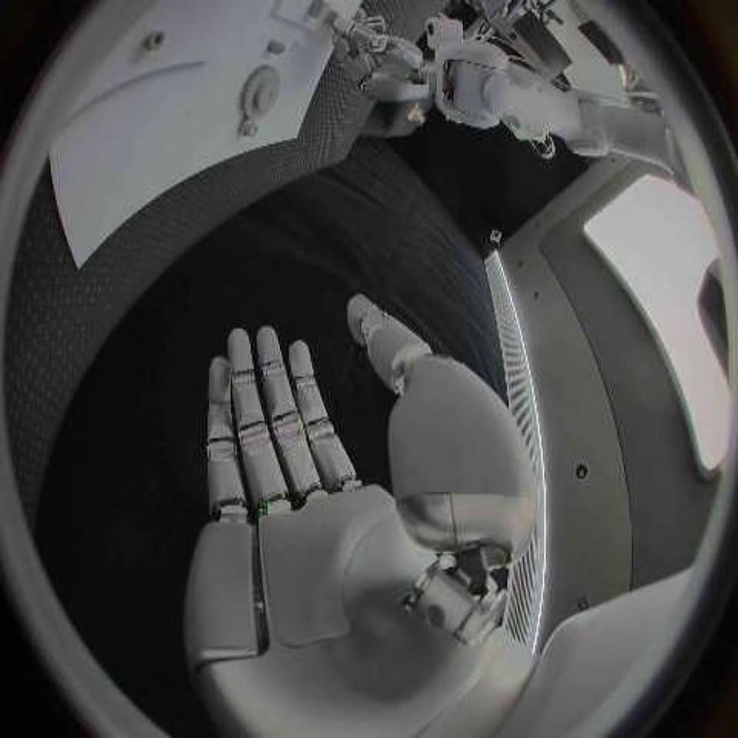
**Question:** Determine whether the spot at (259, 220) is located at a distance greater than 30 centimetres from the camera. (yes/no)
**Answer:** yes

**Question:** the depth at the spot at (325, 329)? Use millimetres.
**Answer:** 729 millimetres

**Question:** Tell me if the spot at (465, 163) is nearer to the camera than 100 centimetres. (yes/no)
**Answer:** no

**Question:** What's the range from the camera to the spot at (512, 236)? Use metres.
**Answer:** 2.052 metres

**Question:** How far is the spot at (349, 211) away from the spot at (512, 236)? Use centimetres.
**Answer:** 237.4 centimetres

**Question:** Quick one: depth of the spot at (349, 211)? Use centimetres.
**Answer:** 100.9 centimetres

